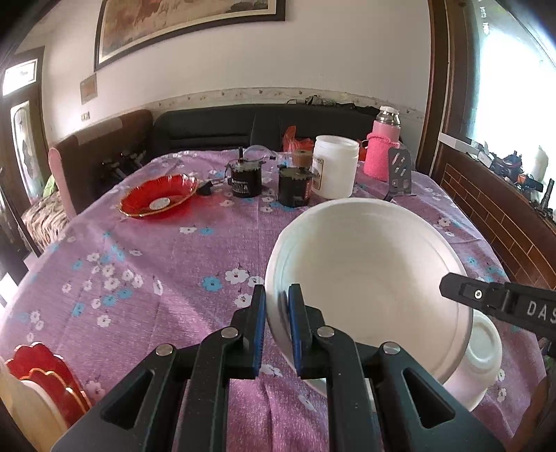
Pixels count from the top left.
How much distance separates the camera from the point at (x=225, y=128)? 1.329 m
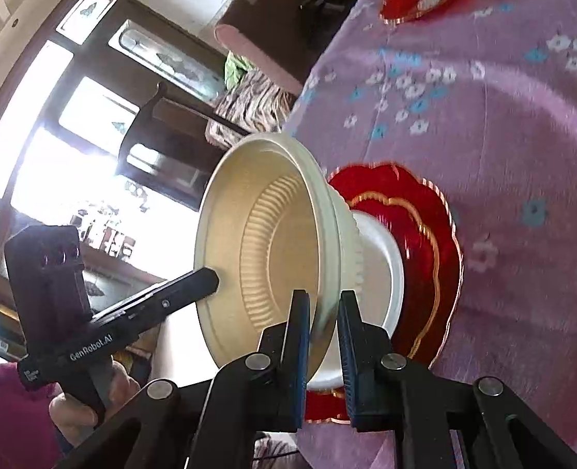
How much distance separates the camera from the point at (x=399, y=403)? 0.065 m
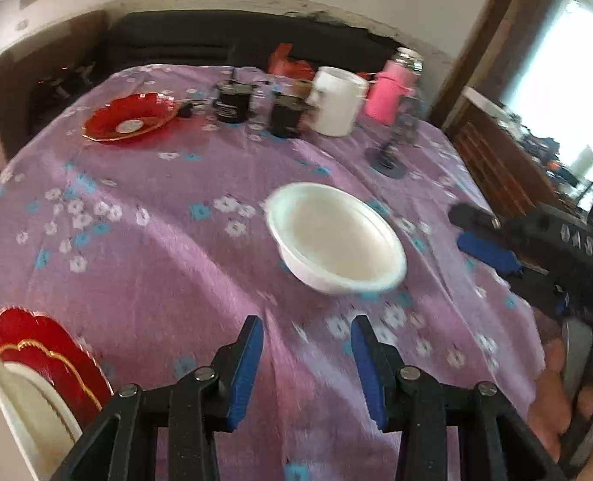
How much distance separates the camera from the point at (x=370, y=138)? 0.467 m
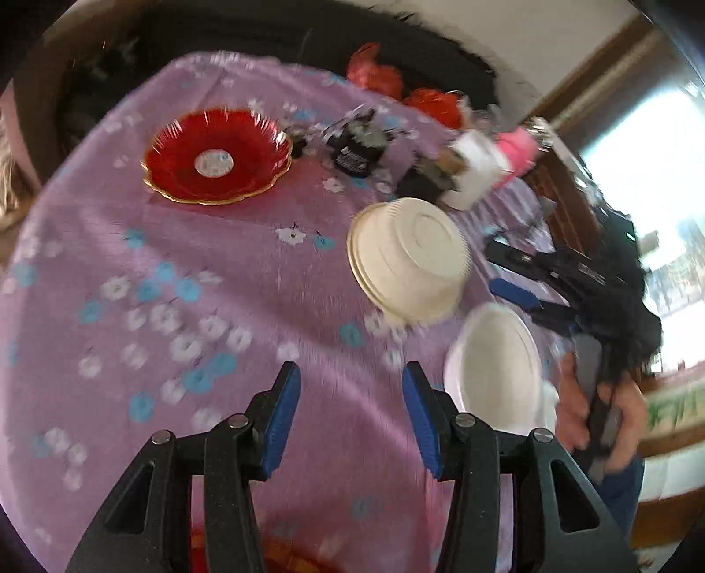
How much distance separates the camera from the point at (x=408, y=232)? 0.243 m
